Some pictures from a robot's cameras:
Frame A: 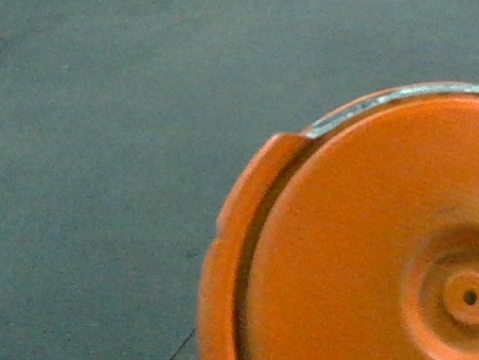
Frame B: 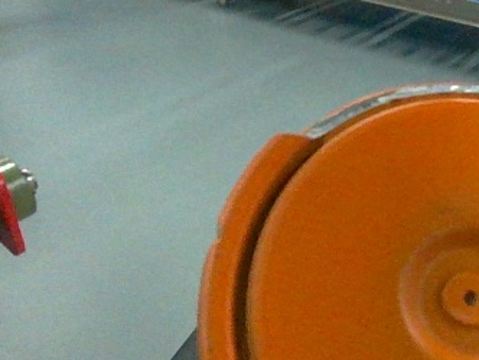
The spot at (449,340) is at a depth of 7 cm.
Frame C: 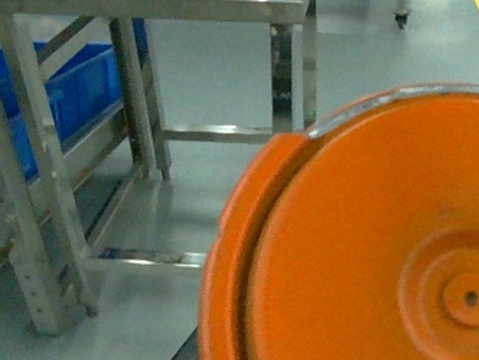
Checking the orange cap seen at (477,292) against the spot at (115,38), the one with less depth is the orange cap seen at (477,292).
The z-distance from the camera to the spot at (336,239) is 8 cm.
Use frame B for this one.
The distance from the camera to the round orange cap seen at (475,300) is 7 cm.
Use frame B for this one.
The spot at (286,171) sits 8 cm from the camera.
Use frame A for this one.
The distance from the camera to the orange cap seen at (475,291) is 7 cm.
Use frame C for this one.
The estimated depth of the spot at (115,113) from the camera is 176 cm.
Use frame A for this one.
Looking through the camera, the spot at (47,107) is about 65 cm away.
